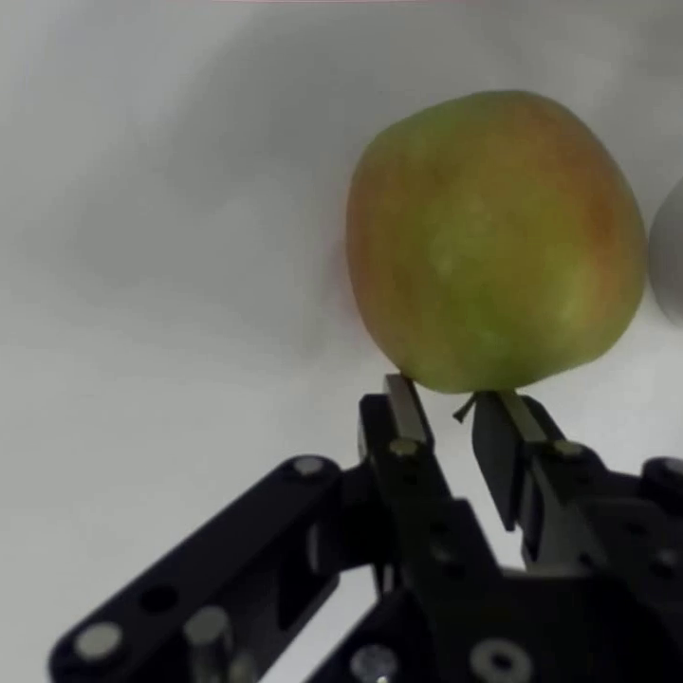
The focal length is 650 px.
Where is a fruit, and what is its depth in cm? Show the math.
Position in the image: (495, 235)
Opposite edges: (446, 102), (538, 380)
Apparent size = √((538 - 446)² + (380 - 102)²) = 293 px
Real size ≈ 6.8 cm
Depth = focal length × real size / apparent size = 650 × 6.8 / 293 = 15.1 cm
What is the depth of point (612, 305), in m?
0.15
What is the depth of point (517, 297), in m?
0.14
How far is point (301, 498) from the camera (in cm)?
11.2
